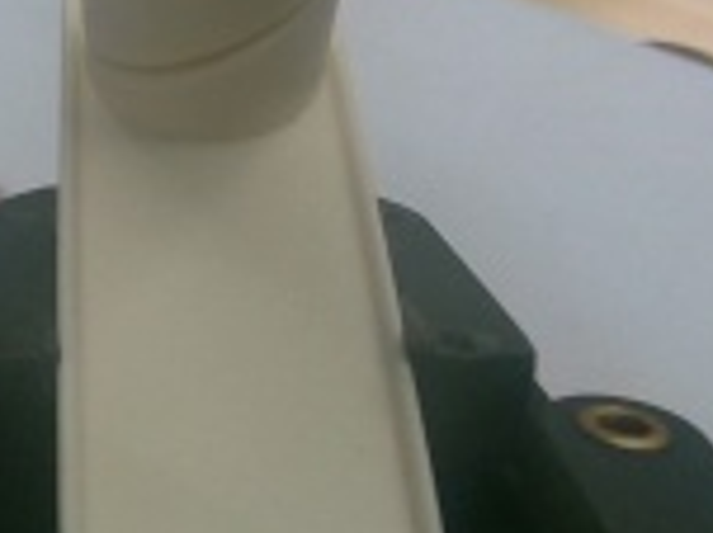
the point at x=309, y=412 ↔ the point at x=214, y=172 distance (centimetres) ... 2.5
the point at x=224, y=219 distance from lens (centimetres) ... 8.8
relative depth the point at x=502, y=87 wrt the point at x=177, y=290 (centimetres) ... 22.1
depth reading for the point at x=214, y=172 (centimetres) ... 9.1
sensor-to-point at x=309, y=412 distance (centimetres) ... 7.8
